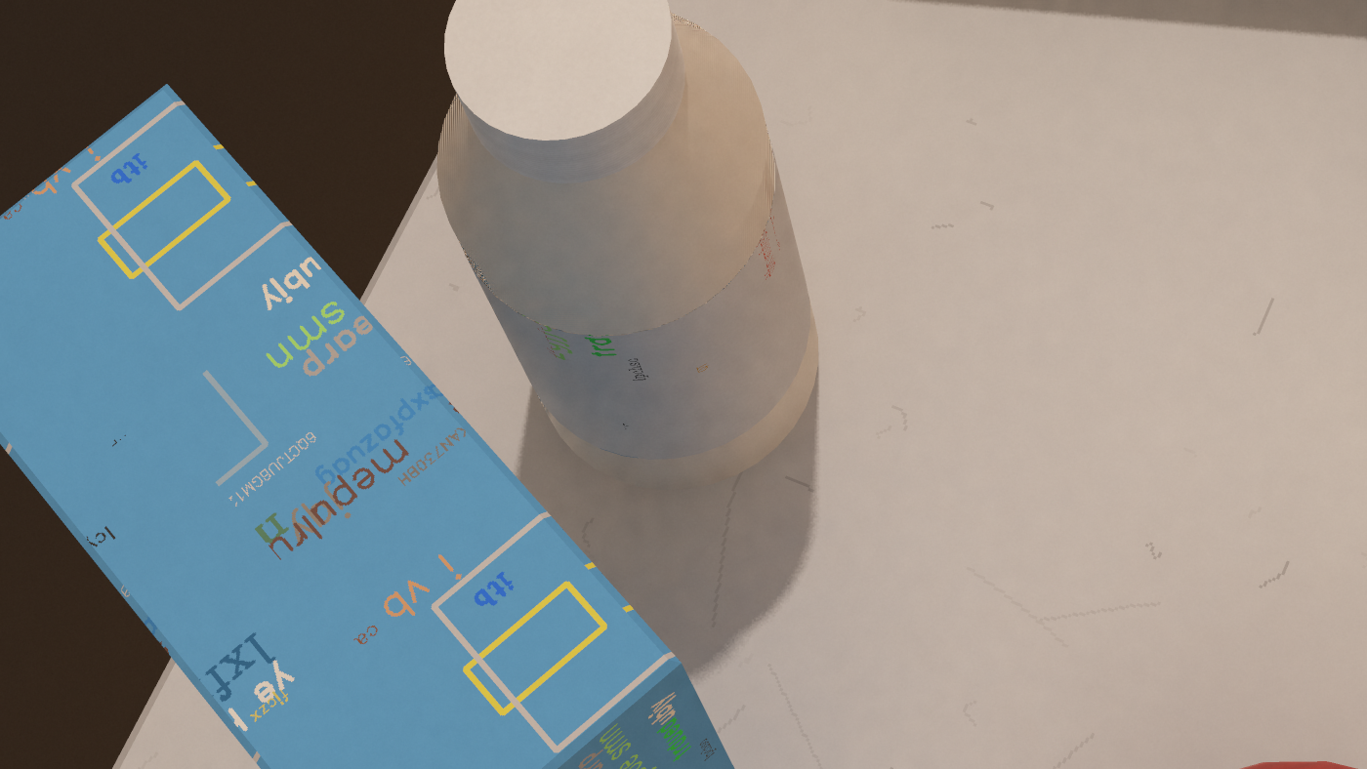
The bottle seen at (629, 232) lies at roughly 16 inches from the camera.
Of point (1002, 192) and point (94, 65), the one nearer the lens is point (1002, 192).
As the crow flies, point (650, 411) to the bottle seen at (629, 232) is 2 inches.
